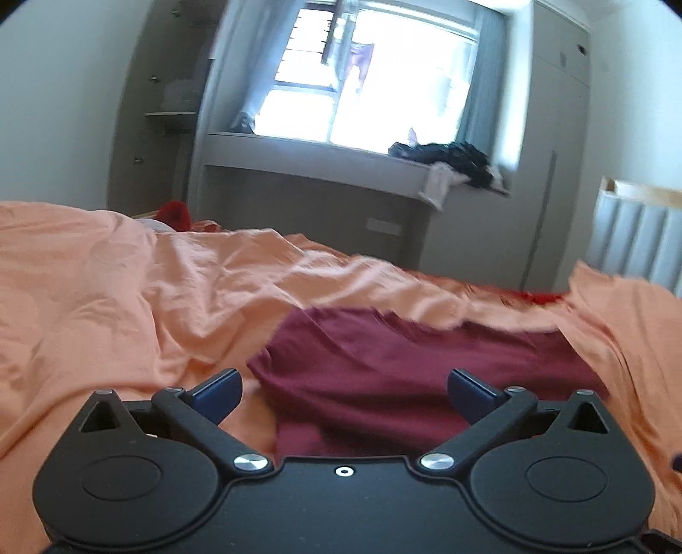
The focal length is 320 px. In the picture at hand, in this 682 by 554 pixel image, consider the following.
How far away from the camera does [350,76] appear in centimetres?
214.7

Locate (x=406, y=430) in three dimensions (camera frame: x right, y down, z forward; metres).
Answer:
(0.046, 0.106, 0.232)

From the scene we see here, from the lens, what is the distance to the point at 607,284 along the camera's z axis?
726mm

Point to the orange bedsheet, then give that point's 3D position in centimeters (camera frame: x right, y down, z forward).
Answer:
[127,298], at (-30.9, 0.5, 37.5)

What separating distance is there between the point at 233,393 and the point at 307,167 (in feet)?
5.669

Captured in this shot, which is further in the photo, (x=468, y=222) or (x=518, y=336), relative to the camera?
(x=468, y=222)

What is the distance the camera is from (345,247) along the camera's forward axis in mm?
2357

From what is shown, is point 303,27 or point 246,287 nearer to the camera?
point 246,287

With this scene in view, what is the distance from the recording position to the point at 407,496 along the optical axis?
52 millimetres

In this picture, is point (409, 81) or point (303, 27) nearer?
point (303, 27)

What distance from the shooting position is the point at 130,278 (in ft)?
1.508

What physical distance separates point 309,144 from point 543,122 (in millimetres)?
1494

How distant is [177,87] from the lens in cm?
158.4

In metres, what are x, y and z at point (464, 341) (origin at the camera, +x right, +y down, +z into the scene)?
(0.187, 0.074, 0.483)

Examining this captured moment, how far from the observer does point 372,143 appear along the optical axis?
7.564 ft

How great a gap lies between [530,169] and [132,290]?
207.1 centimetres

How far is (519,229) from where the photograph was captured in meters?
1.771

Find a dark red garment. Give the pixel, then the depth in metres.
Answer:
(409,366), 0.372 metres

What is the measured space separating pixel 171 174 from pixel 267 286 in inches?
84.97
